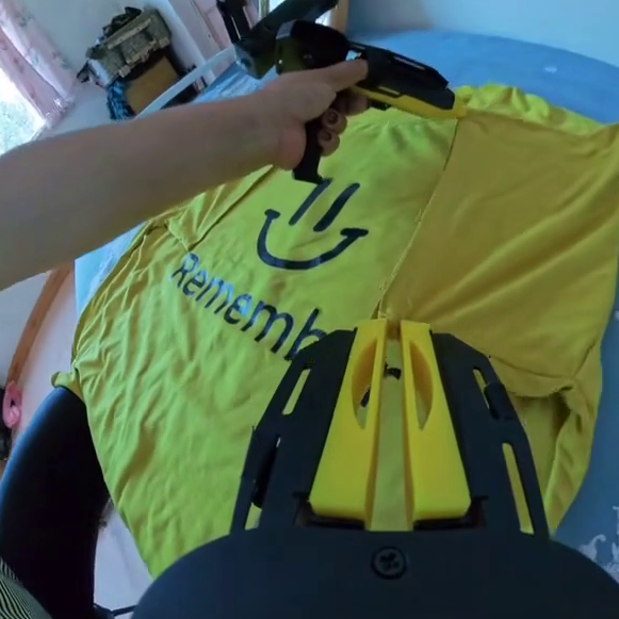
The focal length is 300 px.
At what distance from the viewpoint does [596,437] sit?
16.0cm

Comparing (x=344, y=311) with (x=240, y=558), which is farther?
(x=344, y=311)

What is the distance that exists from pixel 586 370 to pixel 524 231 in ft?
0.541

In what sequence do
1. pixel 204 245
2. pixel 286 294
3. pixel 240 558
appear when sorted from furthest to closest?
pixel 204 245
pixel 286 294
pixel 240 558

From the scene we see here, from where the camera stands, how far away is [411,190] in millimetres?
377

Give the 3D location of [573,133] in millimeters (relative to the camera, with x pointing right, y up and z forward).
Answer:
(381, 291, 293)

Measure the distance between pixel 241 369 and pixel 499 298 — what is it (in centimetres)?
29.8

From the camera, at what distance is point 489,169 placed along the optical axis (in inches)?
12.40

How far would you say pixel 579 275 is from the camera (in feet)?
0.715

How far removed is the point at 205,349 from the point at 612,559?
51.3 centimetres

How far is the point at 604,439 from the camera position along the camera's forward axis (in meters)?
0.154

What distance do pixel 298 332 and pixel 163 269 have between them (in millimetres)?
355

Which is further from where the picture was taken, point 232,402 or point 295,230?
point 295,230

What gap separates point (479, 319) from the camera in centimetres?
24.6

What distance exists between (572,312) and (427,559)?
11.21 inches

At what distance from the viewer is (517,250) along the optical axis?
0.253 m

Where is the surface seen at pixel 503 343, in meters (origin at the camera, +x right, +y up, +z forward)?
(0.171, -0.029, 0.226)

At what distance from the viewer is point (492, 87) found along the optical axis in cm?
39.8

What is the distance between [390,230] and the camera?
35.9cm

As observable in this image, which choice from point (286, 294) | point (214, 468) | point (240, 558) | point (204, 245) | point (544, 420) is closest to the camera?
point (240, 558)

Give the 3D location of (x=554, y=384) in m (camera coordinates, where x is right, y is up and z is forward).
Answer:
(0.200, -0.061, 0.185)

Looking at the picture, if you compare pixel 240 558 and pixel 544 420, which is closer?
pixel 240 558
